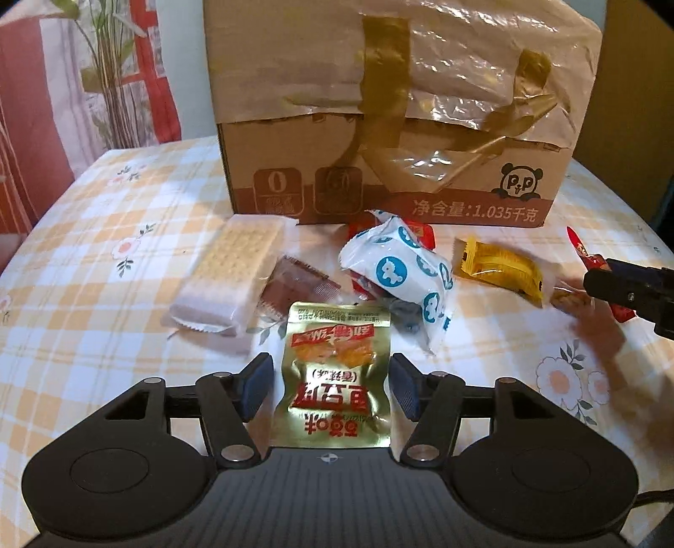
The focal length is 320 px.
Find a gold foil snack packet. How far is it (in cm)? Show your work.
Pixel: (337, 371)
Edge pixels: (282, 374), (384, 377)
Size in the image = sqrt((384 - 282)**2 + (377 - 374)**2) = 102 px
True size ~ 4.8 cm
Depth = focal length * true size / size in the image = 320 * 4.8 / 102 = 15.1 cm
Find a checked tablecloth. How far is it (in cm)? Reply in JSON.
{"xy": [84, 316], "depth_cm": 18.7}
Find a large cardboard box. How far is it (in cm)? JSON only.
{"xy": [400, 127], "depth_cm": 18.6}
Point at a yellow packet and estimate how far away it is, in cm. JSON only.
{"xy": [501, 270], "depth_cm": 20.3}
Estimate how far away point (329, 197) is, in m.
0.234
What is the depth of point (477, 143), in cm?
19.1
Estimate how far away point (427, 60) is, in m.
0.154
